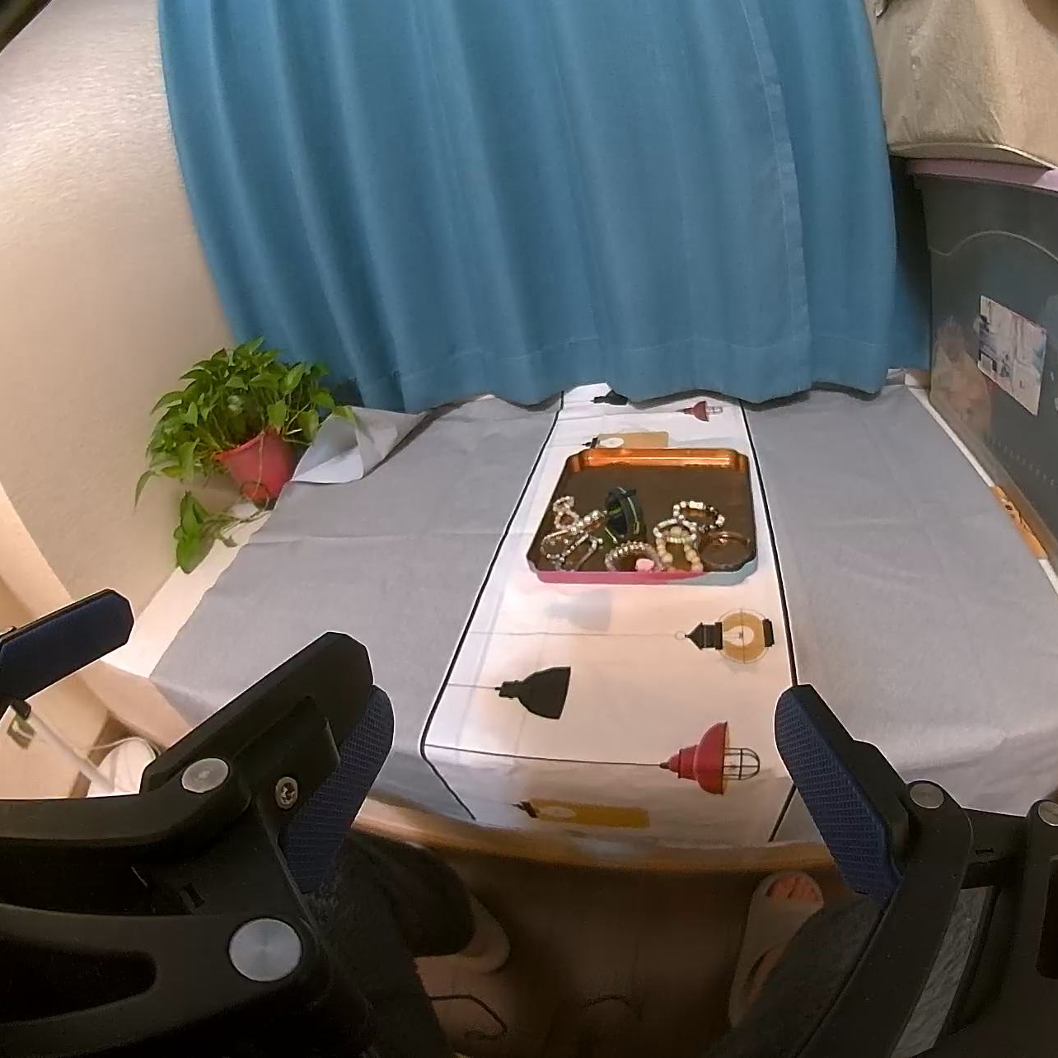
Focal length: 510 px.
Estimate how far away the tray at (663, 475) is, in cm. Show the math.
Real size ≈ 25.8 cm
Edge pixels: (543, 516), (753, 516)
Size in the image = 753 - 543 = 210 px
Distance from the camera = focal length · real size / size in the image = 510 · 25.8 / 210 = 62.7 cm
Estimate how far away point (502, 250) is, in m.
0.709
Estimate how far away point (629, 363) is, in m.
0.787
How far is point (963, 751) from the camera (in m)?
0.309
